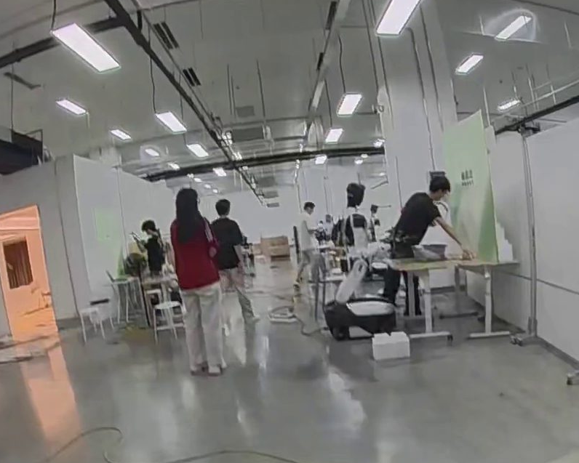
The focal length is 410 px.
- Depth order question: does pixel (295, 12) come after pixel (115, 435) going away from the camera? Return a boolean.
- True
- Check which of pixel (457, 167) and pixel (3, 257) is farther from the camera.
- Pixel (3, 257)
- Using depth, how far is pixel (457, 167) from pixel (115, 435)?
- 13.3ft
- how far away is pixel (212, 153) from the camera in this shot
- 24.9ft
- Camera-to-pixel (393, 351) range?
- 10.8ft
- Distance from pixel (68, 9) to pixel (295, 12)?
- 11.2ft
